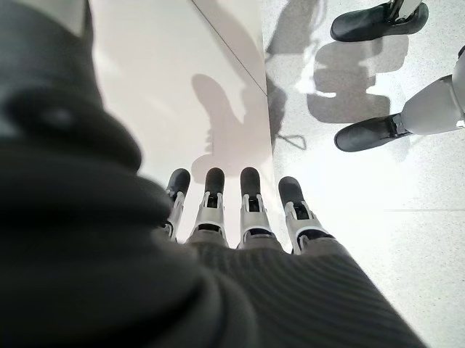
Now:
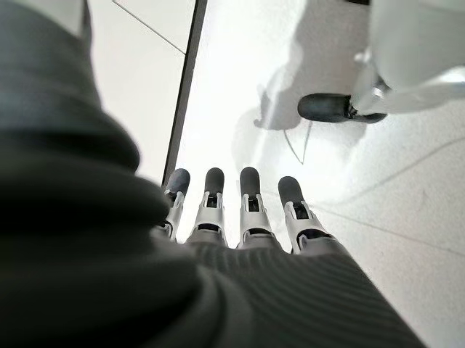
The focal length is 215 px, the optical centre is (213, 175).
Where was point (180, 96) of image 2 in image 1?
hidden
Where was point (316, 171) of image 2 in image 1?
[460, 168]
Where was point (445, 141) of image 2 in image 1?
out of view
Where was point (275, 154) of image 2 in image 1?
[399, 165]
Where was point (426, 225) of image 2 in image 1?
out of view
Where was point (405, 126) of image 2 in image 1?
out of view
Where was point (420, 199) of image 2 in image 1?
out of view
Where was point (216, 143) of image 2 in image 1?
[316, 174]
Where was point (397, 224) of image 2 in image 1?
out of view
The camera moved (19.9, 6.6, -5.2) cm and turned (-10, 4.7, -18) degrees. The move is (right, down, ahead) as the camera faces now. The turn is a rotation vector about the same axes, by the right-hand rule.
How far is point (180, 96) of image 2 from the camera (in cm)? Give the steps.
Same point in image 1: hidden, so can't triangulate
Depth ≈ 58.7 cm
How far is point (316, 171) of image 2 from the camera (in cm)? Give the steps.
Same point in image 1: (460, 168)
Lens distortion: too large to triangulate
Depth ≈ 49.8 cm
